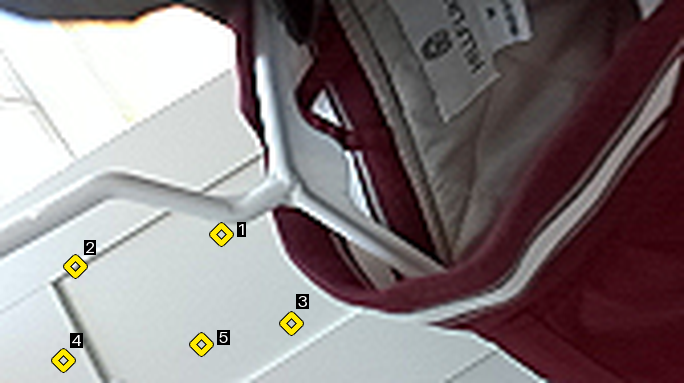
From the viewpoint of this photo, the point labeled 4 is 352 millimetres away.
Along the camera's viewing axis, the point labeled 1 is 361 millimetres out.
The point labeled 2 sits 354 millimetres from the camera.
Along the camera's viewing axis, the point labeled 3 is 368 millimetres out.
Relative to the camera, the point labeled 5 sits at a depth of 361 millimetres.
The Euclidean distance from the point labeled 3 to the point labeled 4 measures 222 millimetres.
